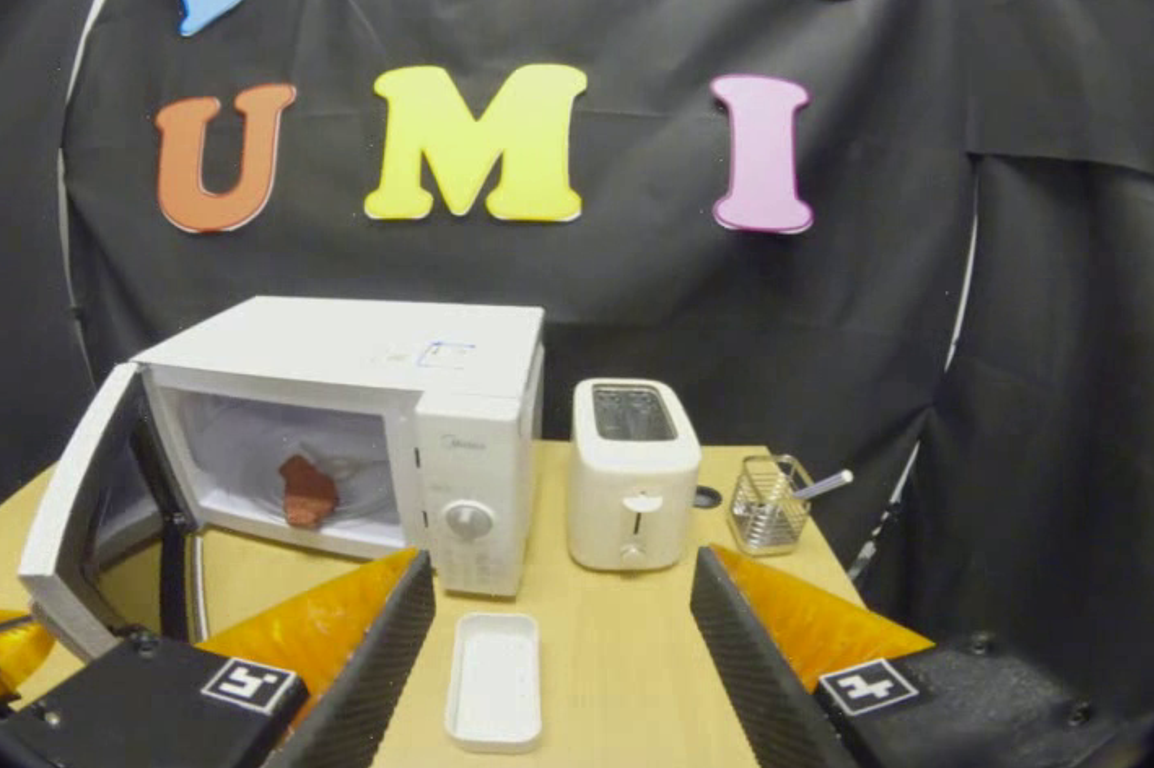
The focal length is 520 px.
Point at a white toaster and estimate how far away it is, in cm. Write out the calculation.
Position in the image: (632, 472)
Opposite edges: (569, 472), (697, 481)
Apparent size = √((697 - 569)² + (481 - 472)²) = 128 px
True size ≈ 12.8 cm
Depth = focal length · true size / apparent size = 520 · 12.8 / 128 = 52.0 cm
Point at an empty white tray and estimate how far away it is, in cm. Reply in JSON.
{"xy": [495, 680], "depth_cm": 35.4}
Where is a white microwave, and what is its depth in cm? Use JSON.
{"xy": [461, 441], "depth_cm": 39.1}
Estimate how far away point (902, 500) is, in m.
0.959
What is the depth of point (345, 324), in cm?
56.4
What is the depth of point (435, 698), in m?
0.334
